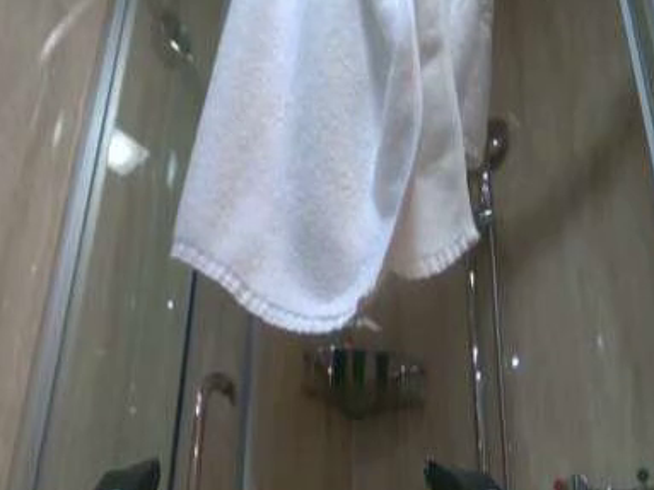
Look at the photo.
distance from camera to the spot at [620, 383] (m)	1.164
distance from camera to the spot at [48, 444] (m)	0.812
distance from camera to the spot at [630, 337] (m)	1.181
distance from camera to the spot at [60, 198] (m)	0.965
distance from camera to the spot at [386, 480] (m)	1.430
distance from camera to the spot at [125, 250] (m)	1.011
